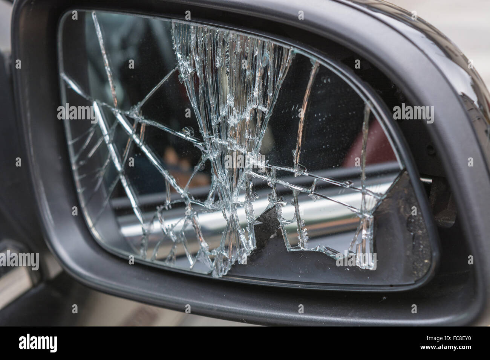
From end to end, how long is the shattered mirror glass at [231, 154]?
17.5 cm

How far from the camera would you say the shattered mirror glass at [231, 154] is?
25.6 cm

